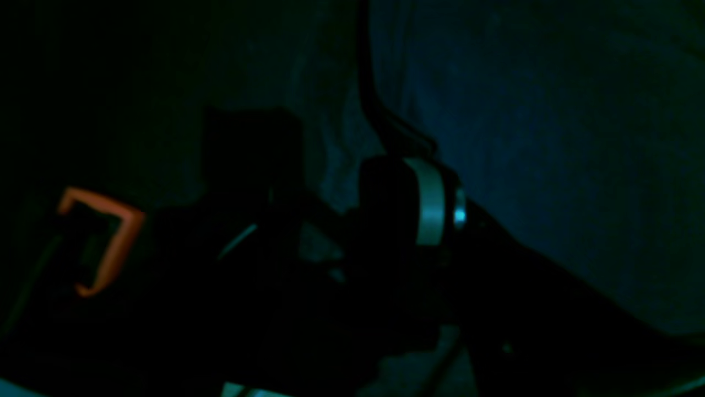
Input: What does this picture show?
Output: It is a very dark view of bluish-green, fabric-like material with a dark object in the middle that has a pale glowing strip, and an orange angular outline to the left.
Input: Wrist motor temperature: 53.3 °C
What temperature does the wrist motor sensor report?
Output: The wrist motor sensor reports 53.3 °C.
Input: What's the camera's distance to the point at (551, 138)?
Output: I'd say 15.1 cm.
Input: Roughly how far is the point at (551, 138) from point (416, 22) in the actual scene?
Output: Close to 9.0 cm.
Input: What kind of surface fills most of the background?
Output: Most of the background looks like dark, bluish-green fabric, though it is too dim to be certain.
